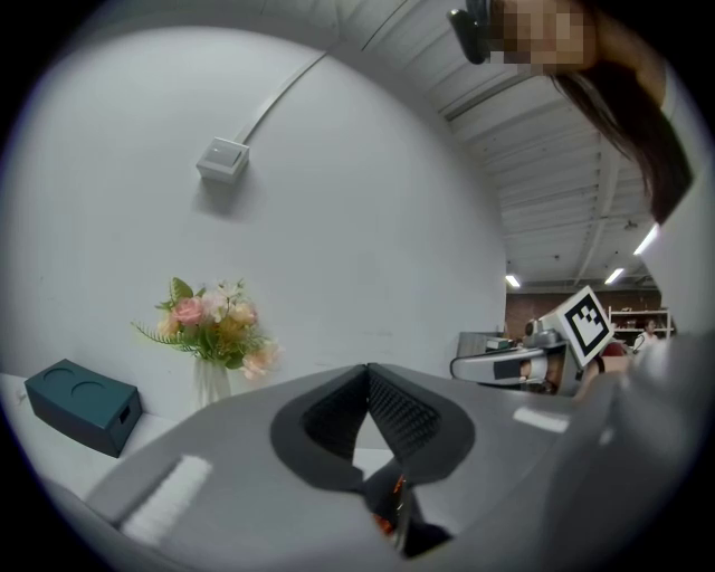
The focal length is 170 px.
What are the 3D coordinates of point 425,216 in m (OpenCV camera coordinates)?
(0.262, -0.269, 0.613)

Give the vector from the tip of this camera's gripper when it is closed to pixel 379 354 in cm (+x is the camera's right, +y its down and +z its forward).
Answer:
(5.2, 15.5, 36.2)

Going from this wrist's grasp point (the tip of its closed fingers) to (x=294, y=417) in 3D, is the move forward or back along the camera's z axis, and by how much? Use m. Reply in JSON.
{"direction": "back", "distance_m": 0.061}

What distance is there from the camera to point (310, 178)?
0.378 metres

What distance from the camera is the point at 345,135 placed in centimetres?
43.5

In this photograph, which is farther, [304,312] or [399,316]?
[399,316]

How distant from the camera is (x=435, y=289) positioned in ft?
2.044

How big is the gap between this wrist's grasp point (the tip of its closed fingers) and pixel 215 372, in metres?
0.253

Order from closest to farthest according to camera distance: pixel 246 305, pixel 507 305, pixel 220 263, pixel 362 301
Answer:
pixel 246 305 < pixel 220 263 < pixel 362 301 < pixel 507 305

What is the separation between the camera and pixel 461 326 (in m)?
0.740

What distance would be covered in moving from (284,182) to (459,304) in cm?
83.2

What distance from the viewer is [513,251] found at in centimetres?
234.4

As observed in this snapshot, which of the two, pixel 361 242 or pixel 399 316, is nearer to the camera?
pixel 361 242

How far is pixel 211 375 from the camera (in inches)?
7.32

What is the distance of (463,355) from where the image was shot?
680 mm

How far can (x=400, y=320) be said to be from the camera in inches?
20.49

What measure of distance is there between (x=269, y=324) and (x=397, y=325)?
14.27 inches

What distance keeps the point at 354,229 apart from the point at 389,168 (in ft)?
0.988

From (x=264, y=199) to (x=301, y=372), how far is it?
405mm

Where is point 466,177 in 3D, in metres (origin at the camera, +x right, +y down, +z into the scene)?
(0.724, -0.722, 0.905)

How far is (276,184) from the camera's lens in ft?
1.106

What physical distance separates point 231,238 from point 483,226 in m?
1.351

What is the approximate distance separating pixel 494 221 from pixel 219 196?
1734 millimetres

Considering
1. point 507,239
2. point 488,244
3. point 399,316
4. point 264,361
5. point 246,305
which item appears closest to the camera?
point 264,361

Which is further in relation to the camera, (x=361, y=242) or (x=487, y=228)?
(x=487, y=228)

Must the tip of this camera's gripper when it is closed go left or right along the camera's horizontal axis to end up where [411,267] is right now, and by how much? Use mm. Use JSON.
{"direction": "right", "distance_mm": 172}

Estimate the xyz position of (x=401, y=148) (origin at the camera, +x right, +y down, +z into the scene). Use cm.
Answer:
(17.6, -56.1, 57.0)
